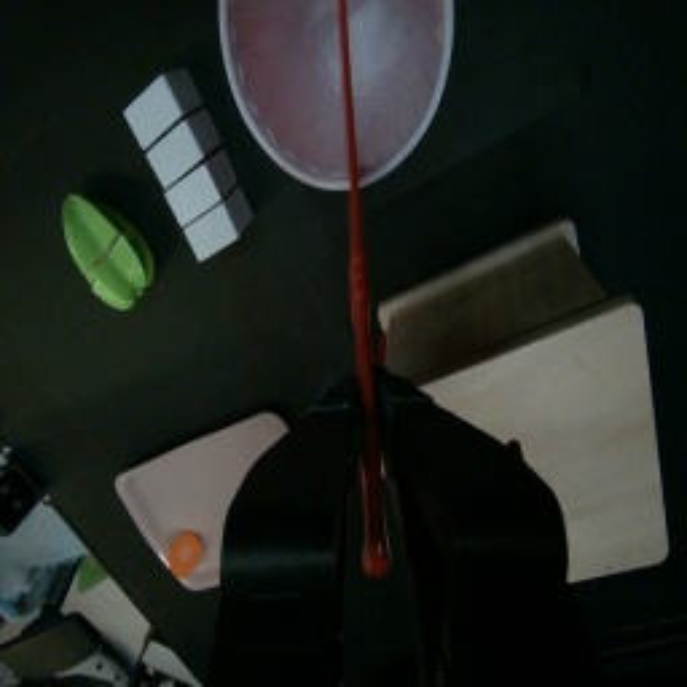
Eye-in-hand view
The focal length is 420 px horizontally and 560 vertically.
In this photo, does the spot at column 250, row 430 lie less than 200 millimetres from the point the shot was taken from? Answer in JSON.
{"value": false}
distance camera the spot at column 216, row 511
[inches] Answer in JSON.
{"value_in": 18.1}
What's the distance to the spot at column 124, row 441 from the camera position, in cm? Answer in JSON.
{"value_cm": 44.1}
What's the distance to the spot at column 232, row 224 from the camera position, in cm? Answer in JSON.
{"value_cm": 29.4}
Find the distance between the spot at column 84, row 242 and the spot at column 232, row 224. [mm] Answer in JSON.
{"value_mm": 123}
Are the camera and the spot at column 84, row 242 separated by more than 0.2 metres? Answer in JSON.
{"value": true}
